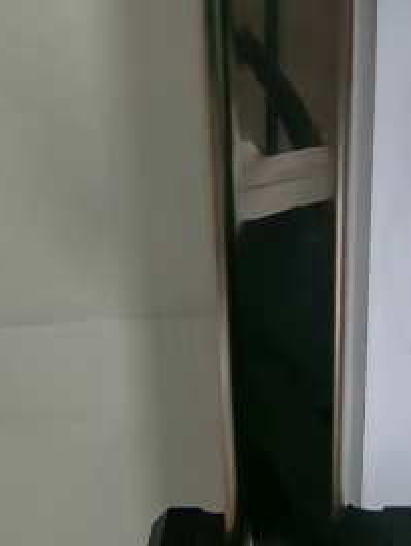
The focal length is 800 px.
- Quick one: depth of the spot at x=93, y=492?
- ~5.7 inches.
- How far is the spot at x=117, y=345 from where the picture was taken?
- ~5.1 inches.
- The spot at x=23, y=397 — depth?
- ~5.3 inches.
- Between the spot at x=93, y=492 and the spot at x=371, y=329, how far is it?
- ~2.2 inches.
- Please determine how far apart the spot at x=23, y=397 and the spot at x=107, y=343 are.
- ~0.7 inches.
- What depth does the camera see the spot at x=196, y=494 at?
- ~5.8 inches.
